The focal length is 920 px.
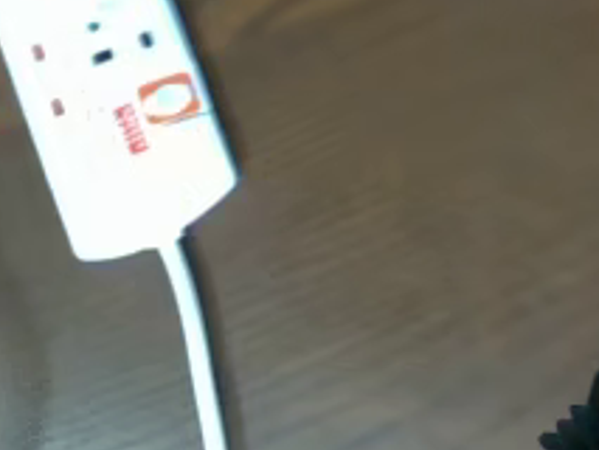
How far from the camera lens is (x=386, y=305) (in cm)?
36.1

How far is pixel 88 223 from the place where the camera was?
0.332 m

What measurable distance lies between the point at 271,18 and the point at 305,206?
0.243 feet

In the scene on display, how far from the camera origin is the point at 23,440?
358 millimetres

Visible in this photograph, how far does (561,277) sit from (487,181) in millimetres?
42

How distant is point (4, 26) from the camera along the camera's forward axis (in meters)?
0.331

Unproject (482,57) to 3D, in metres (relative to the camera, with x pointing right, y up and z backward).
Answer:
(0.066, 0.063, -0.360)

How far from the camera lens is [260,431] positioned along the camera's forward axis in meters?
0.361

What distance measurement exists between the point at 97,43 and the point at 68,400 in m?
0.141

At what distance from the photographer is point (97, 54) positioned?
1.080ft

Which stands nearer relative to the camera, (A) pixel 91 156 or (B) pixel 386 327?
(A) pixel 91 156

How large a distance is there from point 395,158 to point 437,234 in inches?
1.25

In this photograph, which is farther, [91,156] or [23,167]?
[23,167]

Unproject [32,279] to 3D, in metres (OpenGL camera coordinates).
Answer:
(-0.106, -0.023, -0.356)

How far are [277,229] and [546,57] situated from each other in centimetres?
11.7

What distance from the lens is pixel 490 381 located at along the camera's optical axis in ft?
1.189

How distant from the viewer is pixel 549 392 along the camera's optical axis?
1.190 feet

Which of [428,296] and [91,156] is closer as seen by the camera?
[91,156]

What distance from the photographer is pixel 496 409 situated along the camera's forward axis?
0.363m

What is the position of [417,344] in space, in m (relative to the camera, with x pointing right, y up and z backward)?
(0.041, -0.043, -0.361)

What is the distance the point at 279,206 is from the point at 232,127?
0.116 feet
